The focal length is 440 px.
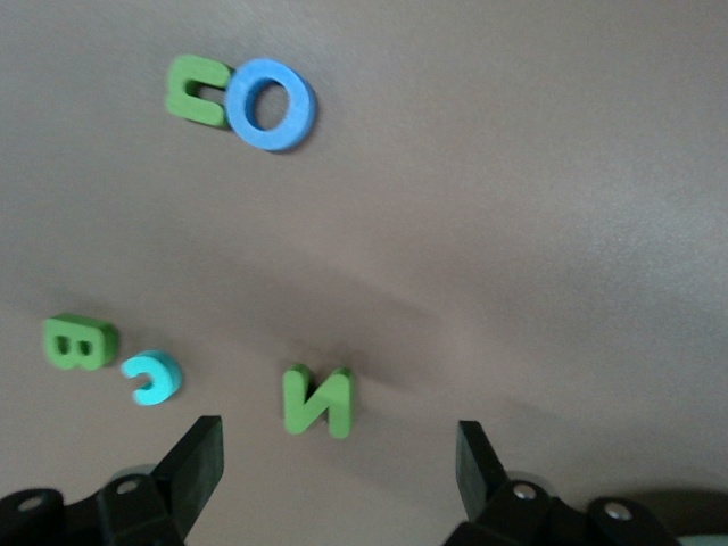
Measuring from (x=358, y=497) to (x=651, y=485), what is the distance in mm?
131

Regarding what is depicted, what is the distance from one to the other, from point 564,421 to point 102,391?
218mm

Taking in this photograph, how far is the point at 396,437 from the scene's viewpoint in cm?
20.1

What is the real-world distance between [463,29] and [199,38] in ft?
0.328

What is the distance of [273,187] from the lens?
18.0 centimetres

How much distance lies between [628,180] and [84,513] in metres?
0.197

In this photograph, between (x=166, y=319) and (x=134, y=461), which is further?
(x=134, y=461)

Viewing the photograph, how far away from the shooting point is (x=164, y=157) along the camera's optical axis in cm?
18.3

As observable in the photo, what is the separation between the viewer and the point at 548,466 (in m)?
0.195

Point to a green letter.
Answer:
(191, 91)

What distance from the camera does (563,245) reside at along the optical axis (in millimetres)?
170

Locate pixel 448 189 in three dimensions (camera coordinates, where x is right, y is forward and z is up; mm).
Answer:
(31, 171, 34)

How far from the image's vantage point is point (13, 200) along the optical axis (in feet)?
0.646

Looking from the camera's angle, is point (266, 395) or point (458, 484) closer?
point (458, 484)

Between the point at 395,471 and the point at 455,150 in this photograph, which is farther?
the point at 395,471

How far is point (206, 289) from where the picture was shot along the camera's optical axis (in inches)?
7.68

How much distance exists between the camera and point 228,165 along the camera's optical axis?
18.0 cm

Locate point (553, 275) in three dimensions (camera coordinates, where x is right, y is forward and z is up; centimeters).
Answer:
(7.4, 17.4, 0.1)
